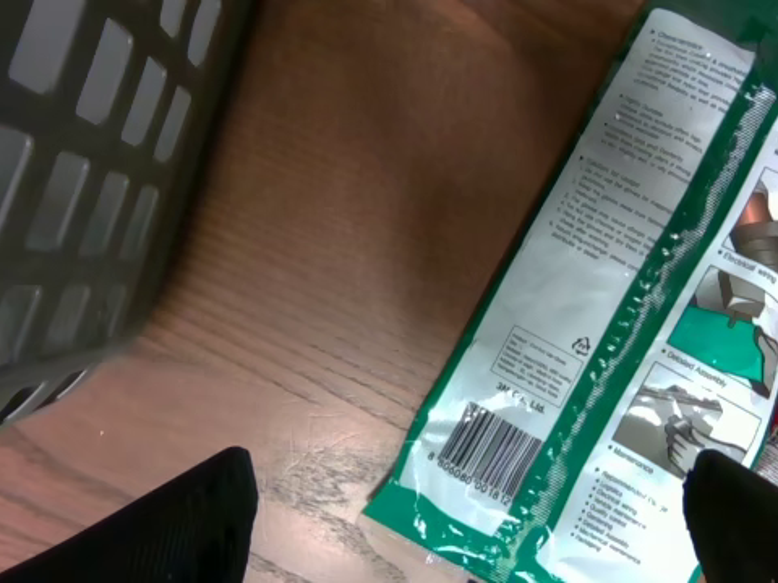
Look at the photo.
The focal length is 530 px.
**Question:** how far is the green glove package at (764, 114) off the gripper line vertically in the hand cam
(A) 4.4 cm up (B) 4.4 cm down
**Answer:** (A) 4.4 cm up

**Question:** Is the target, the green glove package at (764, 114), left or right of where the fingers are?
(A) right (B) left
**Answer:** (A) right

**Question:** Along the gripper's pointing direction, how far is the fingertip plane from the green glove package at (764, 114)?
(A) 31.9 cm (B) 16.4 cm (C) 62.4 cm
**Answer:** (B) 16.4 cm

